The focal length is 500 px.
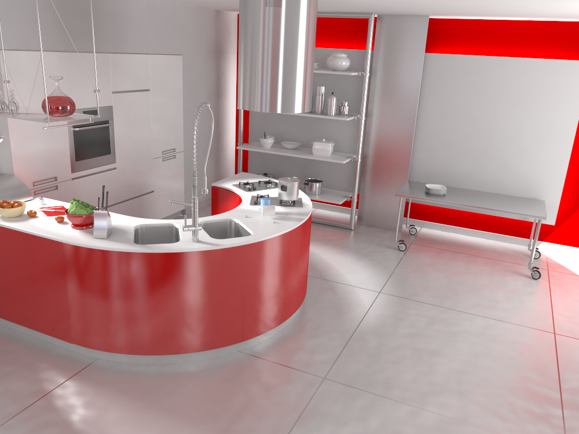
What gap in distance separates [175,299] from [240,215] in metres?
0.93

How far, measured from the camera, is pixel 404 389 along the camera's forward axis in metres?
3.40

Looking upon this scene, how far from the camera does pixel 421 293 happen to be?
15.7 ft

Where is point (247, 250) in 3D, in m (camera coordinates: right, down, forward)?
(-0.29, 0.23, 3.46)

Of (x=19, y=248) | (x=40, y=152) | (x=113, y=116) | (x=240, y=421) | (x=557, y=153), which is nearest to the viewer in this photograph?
(x=240, y=421)

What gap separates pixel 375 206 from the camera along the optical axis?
21.3 ft

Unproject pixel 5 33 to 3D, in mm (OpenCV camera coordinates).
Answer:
(-2241, -1447, 3954)

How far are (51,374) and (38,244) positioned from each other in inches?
34.3

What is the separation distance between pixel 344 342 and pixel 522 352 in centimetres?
139

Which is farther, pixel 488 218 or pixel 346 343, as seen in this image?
pixel 488 218

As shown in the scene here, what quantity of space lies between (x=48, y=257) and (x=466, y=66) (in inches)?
186

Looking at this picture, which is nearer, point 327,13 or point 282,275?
point 282,275

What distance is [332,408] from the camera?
317cm

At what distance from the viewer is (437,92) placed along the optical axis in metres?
5.88

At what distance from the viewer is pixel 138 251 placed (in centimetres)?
321

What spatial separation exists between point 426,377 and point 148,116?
402 cm

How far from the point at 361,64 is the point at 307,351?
3.83 m

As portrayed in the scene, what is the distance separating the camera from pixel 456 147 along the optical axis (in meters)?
5.96

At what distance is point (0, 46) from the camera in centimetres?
394

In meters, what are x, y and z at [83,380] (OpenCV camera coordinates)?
(-1.36, 1.08, 3.31)

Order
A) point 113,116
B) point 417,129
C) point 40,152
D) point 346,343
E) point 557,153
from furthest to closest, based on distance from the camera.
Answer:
point 417,129
point 557,153
point 113,116
point 40,152
point 346,343

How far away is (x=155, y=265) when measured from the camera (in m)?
3.25

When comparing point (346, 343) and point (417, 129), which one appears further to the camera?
point (417, 129)
